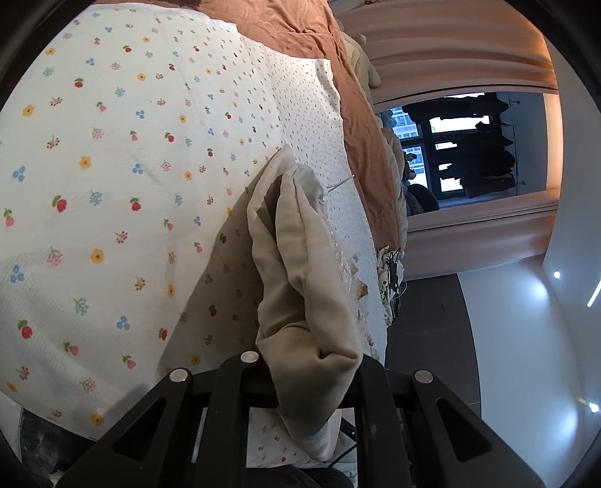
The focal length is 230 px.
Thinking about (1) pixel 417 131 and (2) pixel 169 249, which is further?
(1) pixel 417 131

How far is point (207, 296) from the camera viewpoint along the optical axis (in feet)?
0.45

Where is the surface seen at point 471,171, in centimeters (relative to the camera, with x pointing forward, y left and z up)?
(172.2, -174.1, 84.9)

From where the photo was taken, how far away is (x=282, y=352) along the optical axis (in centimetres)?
7.9

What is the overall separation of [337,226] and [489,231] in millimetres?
2019

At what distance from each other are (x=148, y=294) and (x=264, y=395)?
0.08m

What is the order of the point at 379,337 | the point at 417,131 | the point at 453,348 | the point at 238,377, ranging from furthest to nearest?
1. the point at 417,131
2. the point at 453,348
3. the point at 379,337
4. the point at 238,377

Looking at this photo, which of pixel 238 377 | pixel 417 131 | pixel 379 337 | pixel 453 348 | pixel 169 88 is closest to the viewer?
pixel 238 377

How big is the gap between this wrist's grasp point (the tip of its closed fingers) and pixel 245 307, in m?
0.06

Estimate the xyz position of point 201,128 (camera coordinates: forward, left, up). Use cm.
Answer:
(14.8, 7.4, 9.8)

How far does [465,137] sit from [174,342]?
2.58m

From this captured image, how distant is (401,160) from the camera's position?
1.14 metres

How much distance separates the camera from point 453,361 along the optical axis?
55.77 inches

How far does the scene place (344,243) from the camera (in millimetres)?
506

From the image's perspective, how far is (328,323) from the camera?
0.263 ft

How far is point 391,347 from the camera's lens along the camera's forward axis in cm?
179.8

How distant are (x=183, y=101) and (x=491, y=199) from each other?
246.1 centimetres

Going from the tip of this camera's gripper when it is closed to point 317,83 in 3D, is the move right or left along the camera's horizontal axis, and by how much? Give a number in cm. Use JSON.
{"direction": "right", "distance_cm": 5.7}

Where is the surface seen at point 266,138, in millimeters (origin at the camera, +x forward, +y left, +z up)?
(241, 36, 135)

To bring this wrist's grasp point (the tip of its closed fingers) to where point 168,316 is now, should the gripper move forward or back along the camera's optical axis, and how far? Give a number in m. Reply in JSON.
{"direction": "back", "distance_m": 0.023}

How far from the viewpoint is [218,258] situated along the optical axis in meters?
0.15

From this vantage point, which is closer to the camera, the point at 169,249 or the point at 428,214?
the point at 169,249

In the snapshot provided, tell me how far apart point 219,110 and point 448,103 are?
7.268 ft

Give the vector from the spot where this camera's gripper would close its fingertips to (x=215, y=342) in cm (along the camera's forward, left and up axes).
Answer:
(0.5, 5.3, -2.1)

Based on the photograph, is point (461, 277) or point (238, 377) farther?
point (461, 277)

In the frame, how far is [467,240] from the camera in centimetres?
170.1

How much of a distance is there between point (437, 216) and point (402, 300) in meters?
0.91
